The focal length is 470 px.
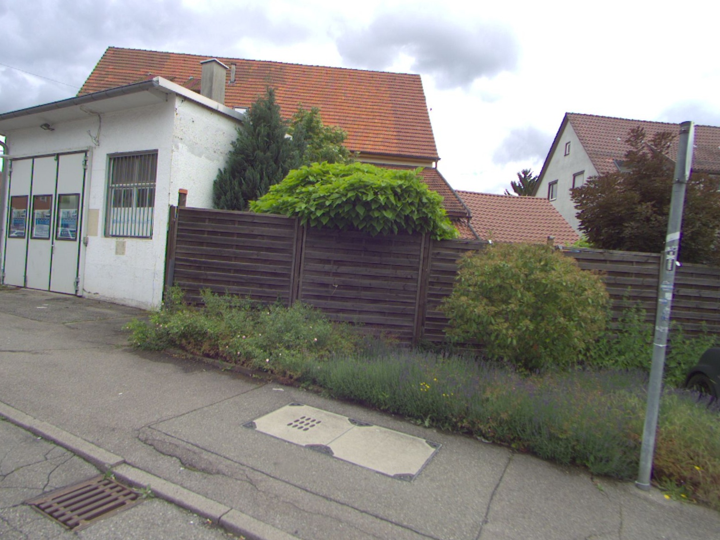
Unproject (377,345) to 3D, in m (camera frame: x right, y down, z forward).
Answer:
(0.22, 0.95, 6.16)

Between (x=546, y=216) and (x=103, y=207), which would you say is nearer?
(x=103, y=207)

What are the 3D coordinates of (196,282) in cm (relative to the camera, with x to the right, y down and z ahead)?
(-237, 17, 666)

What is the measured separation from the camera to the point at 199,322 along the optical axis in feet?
19.4

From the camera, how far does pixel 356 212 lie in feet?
21.2

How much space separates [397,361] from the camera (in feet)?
16.6

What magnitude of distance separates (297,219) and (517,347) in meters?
3.40

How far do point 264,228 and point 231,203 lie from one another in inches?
142

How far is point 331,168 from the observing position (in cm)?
738

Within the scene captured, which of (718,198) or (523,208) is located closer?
(718,198)

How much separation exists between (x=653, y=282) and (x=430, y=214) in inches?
145

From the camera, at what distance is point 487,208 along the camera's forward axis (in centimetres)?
2180

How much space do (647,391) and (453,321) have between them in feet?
7.12

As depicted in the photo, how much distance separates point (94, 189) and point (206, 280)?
18.2 ft

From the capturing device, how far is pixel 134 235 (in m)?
9.80

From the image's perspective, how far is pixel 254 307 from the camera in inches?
263

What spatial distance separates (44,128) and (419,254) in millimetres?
9903

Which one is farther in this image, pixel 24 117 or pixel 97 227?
pixel 24 117

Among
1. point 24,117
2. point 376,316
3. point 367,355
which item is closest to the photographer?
point 367,355

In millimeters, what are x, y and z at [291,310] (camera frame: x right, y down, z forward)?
(-899, 500, 6038)

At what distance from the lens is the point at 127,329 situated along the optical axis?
7.46m

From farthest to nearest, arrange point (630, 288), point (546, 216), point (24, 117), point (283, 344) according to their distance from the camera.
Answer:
point (546, 216), point (24, 117), point (630, 288), point (283, 344)

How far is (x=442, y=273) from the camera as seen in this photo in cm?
703
